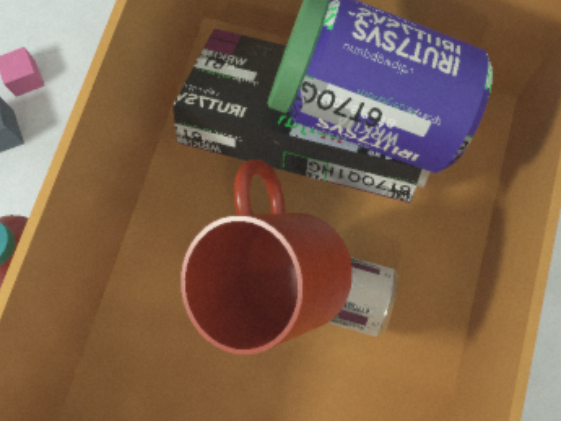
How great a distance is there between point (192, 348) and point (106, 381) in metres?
0.070

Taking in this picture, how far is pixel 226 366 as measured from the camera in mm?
563

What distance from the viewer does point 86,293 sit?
1.775ft

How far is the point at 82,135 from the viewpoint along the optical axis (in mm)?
451

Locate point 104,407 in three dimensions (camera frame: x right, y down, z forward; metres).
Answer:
(-0.135, 0.151, 0.558)

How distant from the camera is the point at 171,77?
1.964ft

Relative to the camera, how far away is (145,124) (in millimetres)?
566

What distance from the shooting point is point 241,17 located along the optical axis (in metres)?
0.623

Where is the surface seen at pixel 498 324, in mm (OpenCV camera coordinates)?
(144, 75, 467)

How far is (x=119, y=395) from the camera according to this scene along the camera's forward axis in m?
0.560

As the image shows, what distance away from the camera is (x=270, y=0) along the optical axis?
582 millimetres

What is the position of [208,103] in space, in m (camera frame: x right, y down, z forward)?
(-0.049, -0.074, 0.492)

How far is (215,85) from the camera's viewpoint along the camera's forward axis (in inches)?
19.79
